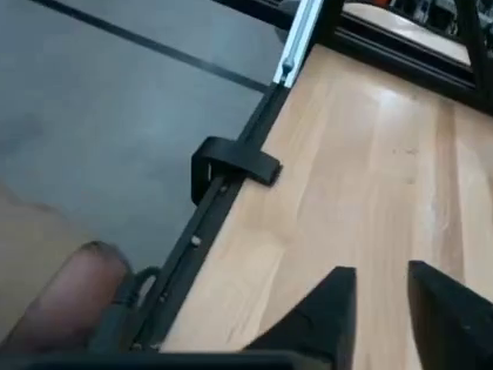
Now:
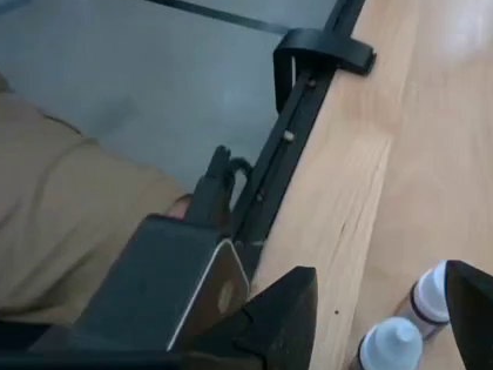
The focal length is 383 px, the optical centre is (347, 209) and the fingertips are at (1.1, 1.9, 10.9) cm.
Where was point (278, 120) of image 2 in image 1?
[191, 220]
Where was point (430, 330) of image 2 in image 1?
out of view
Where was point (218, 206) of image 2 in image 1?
[122, 325]
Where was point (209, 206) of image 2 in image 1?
[113, 329]
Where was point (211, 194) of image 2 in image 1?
[116, 318]
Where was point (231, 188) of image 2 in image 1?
[137, 299]
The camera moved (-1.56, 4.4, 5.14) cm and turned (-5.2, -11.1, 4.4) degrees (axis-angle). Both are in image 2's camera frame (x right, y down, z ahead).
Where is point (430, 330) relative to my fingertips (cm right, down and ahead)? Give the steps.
In image 1: out of view, so can't triangulate
Depth by eye: about 14.1 cm
Right of the camera = (x - centre x) * depth / focal length = (430 - 347) * 14.1 / 383 = 3.1 cm
Down from the camera = (y - centre y) * depth / focal length = (330 - 209) * 14.1 / 383 = 4.5 cm
From the fingertips = (right, down, depth) - fingertips = (3.1, 4.5, 14.1) - (1.1, 1.9, 10.9) = (2.0, 2.6, 3.2) cm
If I closed now, would that point be between the fingertips? no
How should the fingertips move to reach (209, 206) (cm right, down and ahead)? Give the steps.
In image 1: (113, 329)
Lens distortion: small
Corrected for the turn = (113, 329) rotated by (5.2, 11.1, -4.4) degrees = (216, 296)
Parallax in y = 296 - 206 = 90 px
Pixels from centre = 296 - 209 = 87 px
Depth = (focal length * move down - pixels from centre * move ahead) / parallax = (383 * 4.4 - 87 * 5.14) / 90 = (1685.2 - 447.18) / 90 = 1238.02 / 90 = 13.8 cm
Right of the camera = (x - centre x) * depth / focal length = (209 - 347) * 13.8 / 383 = -5.0 cm
Down from the camera = (y - centre y) * depth / focal length = (206 - 209) * 13.8 / 383 = -0.1 cm
From the fingertips = (right, down, depth) - fingertips = (-5.0, -0.1, 13.8) - (1.1, 1.9, 10.9) = (-6.1, -2.0, 2.9) cm
If I closed now, would that point be between the fingertips? no
